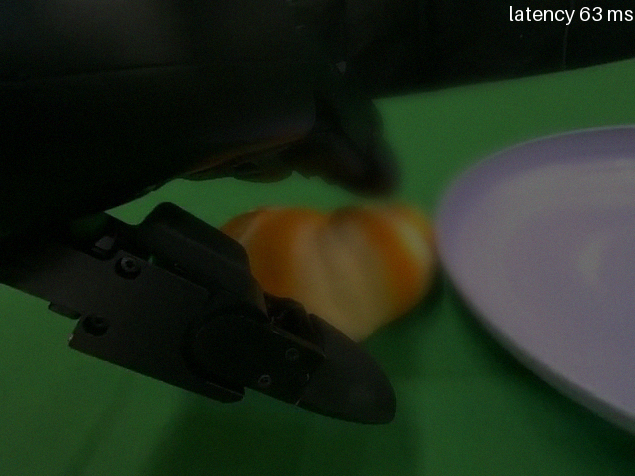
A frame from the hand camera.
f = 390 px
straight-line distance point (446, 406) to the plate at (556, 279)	7.7 centimeters
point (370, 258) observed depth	14.4 centimeters
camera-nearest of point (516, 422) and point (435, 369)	point (516, 422)
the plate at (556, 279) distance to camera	16.4 centimeters
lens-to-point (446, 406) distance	13.0 centimeters
